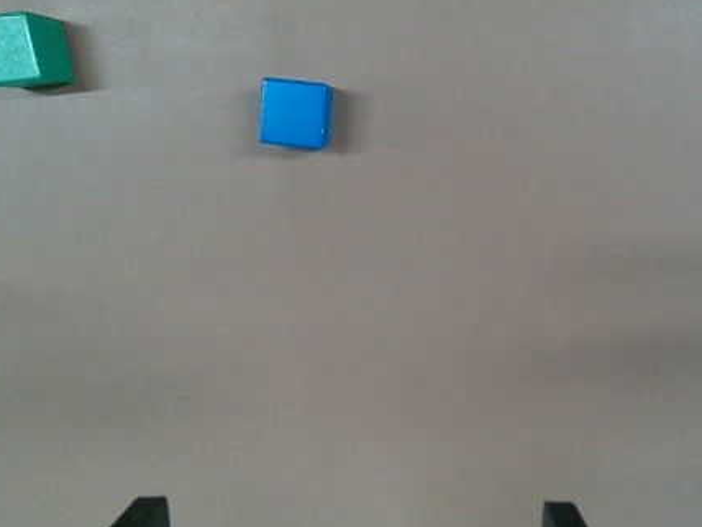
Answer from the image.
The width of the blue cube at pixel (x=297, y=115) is 2.2 inches.
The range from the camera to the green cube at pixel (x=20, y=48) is 18.8 inches.
